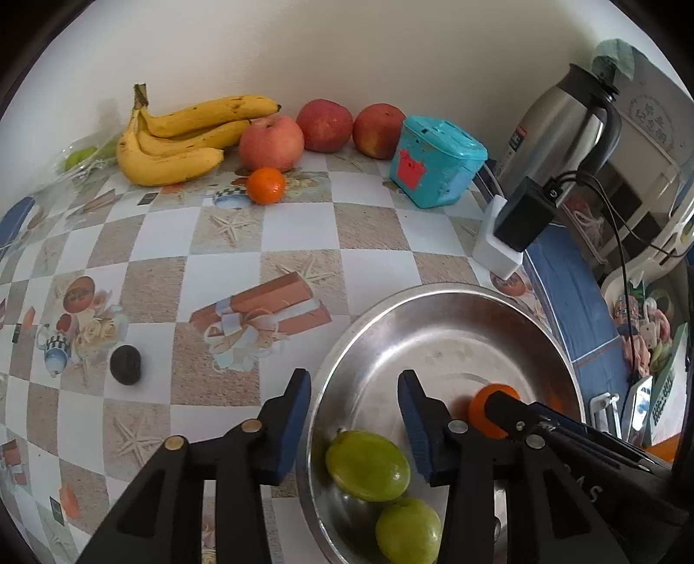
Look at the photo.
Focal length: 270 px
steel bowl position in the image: column 433, row 289
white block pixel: column 496, row 252
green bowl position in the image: not visible
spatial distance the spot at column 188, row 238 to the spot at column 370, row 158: 24.4 centimetres
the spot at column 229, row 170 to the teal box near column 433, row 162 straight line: 22.6 centimetres
